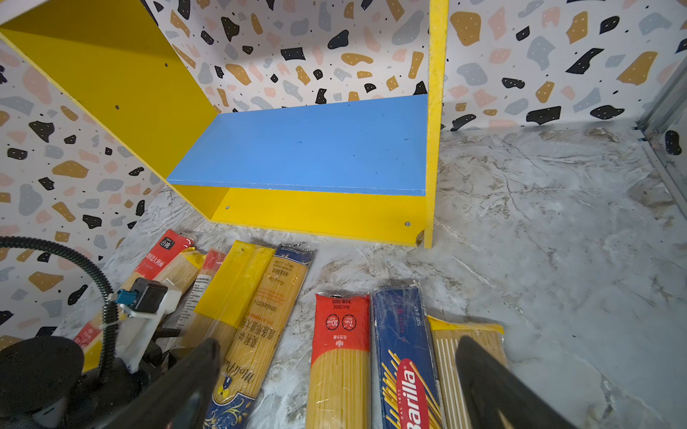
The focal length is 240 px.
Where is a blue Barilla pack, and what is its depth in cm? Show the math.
Position in the image: (409, 385)
Edges: (377, 361), (433, 356)
Size in pixels = sqrt((433 - 377)^2 + (361 - 356)^2) = 56 px
Actual size: about 6.8 cm
Depth = focal length * actual size / size in pixels = 240 * 6.8 / 56 = 29.1 cm
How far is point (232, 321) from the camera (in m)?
0.396
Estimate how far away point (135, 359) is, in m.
0.277
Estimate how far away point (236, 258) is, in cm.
45.9
